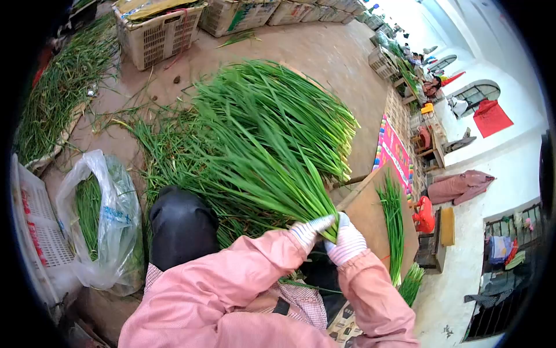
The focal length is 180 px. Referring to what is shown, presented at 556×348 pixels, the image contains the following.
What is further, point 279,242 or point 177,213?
point 279,242

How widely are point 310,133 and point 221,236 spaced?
0.407m

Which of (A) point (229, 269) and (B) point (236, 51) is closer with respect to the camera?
(A) point (229, 269)

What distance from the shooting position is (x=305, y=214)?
0.348m

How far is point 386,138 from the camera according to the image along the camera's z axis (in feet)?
5.404

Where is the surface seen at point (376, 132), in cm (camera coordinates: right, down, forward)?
(91.1, -41.7, 152.7)

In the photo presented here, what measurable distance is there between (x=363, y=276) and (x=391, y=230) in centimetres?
46.5

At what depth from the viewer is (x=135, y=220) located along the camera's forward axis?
1.523 feet

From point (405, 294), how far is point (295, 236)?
5.749 ft

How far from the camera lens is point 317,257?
574mm

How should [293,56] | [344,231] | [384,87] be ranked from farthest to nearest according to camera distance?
[384,87]
[293,56]
[344,231]

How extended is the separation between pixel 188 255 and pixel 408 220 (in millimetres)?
969

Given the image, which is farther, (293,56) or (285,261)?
(293,56)

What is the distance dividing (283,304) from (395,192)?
2.247ft

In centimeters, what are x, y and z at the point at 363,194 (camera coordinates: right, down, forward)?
(29.3, 7.2, 59.6)

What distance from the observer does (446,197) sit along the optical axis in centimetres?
160.5

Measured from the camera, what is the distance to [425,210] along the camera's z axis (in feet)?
3.859

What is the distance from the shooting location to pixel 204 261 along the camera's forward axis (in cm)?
25.0

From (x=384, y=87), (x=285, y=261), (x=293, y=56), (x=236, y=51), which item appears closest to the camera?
(x=285, y=261)

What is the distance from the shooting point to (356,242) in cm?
33.3

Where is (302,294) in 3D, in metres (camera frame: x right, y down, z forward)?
(0.057, 0.342, 0.424)

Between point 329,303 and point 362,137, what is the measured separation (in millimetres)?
1341

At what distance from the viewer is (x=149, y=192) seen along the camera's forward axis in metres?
0.572
